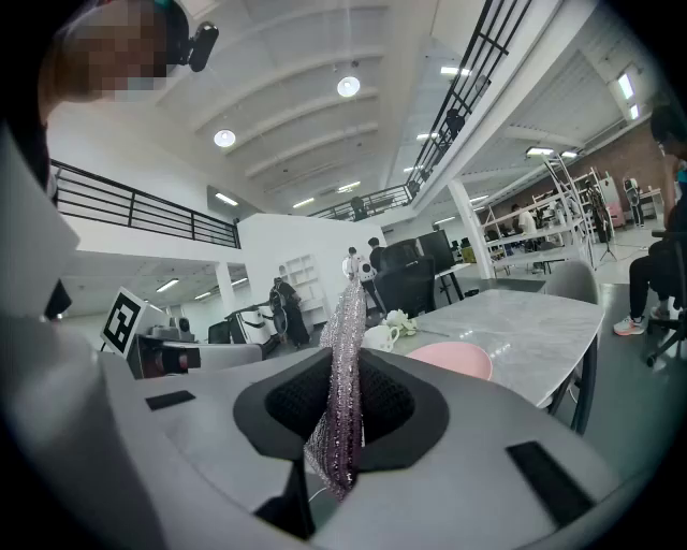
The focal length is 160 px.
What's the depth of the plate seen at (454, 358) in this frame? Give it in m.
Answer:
0.384
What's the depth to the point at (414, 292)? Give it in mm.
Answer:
1119
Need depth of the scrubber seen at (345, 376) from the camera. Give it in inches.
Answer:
3.6
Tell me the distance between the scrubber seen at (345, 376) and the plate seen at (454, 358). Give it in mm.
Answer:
470
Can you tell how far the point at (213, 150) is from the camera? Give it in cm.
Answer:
333.6
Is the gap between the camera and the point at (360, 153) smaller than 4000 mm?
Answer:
no
